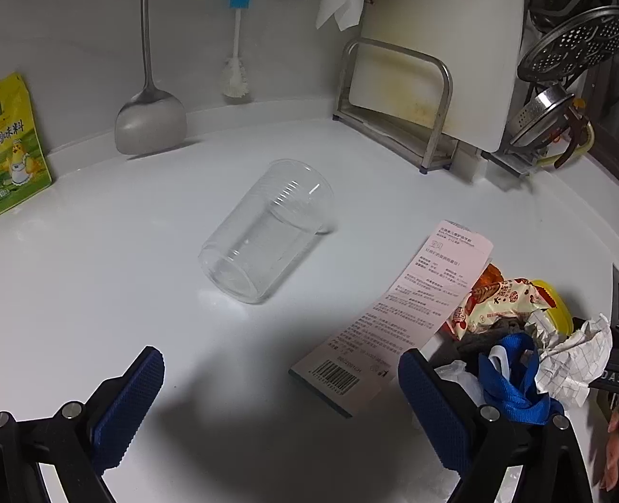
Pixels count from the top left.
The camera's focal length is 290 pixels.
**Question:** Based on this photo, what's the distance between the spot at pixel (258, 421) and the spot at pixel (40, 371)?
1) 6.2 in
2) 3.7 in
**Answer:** 1

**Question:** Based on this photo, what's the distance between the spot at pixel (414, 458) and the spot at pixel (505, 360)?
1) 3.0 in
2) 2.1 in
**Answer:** 1

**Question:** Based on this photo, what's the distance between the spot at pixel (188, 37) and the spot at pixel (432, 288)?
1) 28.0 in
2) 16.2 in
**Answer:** 2

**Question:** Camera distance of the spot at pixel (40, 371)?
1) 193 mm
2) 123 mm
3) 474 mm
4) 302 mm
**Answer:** 2

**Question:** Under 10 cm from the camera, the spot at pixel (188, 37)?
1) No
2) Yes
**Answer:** 1

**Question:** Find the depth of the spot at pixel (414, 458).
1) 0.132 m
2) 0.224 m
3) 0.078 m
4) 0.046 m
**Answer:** 1

